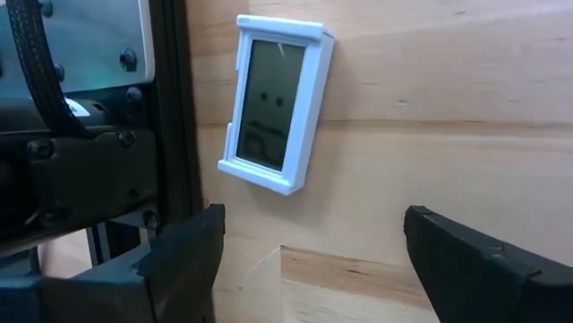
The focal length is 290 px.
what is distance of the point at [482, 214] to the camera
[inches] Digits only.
3.8
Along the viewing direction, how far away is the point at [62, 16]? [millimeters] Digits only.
137
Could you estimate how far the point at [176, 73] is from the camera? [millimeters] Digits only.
132
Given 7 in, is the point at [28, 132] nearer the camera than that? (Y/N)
Y.
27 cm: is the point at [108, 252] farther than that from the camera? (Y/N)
N.
